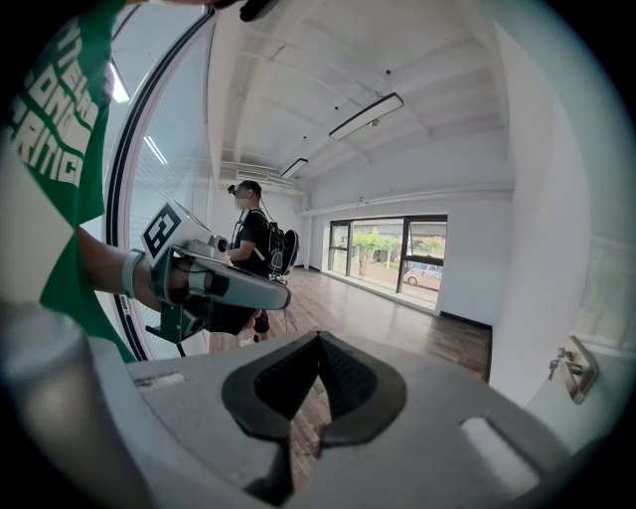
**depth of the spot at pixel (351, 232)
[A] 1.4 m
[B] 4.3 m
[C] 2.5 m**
B

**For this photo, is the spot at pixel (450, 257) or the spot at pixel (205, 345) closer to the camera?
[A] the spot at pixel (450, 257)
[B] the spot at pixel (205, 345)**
B

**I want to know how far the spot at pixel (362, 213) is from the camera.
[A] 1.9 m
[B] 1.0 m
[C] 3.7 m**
C

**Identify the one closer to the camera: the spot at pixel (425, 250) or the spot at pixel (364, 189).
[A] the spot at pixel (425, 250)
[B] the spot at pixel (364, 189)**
A

